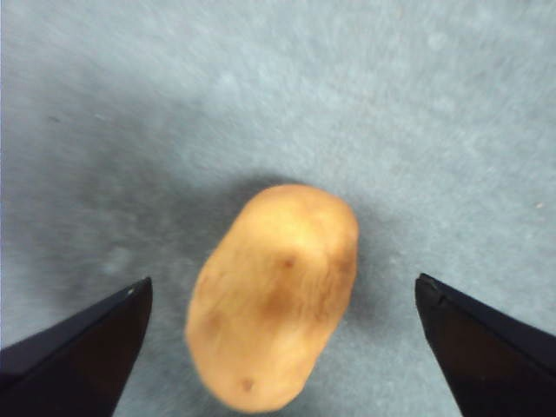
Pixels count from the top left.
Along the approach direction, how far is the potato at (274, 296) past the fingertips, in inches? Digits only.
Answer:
0.3
